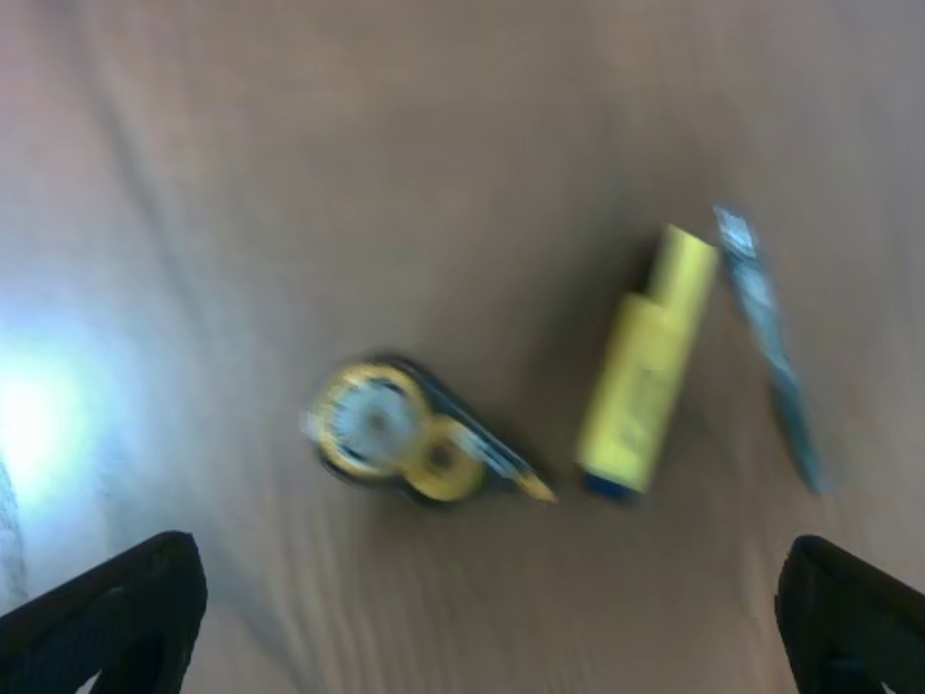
How far to the left or right of where the gripper is pointing is the yellow highlighter? Right by 3 inches.
Along the direction of approach, how far does the yellow highlighter lie ahead of the tips? ~7 inches.
